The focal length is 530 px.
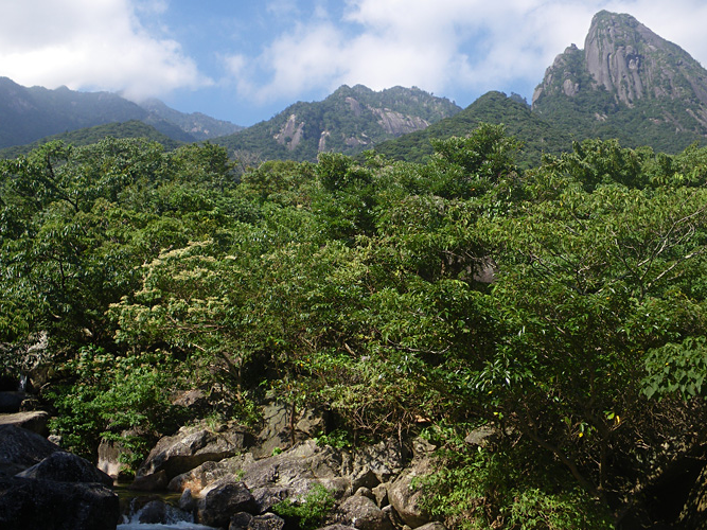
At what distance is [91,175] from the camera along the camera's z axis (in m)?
26.2

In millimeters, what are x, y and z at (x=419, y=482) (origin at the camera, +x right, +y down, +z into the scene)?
(1114, 3708, 9086)

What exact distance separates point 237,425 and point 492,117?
75.0 metres

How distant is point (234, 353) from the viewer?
13.1m

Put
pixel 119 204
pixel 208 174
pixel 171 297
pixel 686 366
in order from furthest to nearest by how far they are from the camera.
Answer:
1. pixel 208 174
2. pixel 119 204
3. pixel 171 297
4. pixel 686 366

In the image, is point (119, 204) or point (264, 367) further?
point (119, 204)

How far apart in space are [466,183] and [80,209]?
48.1 ft

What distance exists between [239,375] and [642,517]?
9.20 metres

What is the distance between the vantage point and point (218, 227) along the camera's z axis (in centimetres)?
1815

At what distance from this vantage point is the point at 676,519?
829 cm

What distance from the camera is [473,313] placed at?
7.00 metres

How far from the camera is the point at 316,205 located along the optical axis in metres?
18.2

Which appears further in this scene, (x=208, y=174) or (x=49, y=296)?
(x=208, y=174)

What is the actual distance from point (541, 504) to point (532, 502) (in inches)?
6.2

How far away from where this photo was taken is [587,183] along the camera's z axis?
28997 millimetres

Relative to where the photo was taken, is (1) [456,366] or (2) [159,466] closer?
(1) [456,366]

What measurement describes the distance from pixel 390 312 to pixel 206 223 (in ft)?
38.7

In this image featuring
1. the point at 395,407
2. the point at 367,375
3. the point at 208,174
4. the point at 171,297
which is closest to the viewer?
the point at 367,375

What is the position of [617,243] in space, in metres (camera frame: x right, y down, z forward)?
(4.48, -0.37, 9.21)

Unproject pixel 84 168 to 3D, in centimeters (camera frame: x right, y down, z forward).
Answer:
(-1203, -434, 2322)

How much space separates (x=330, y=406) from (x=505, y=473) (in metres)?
4.37

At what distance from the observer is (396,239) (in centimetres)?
1233

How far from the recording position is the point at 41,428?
13.6 metres
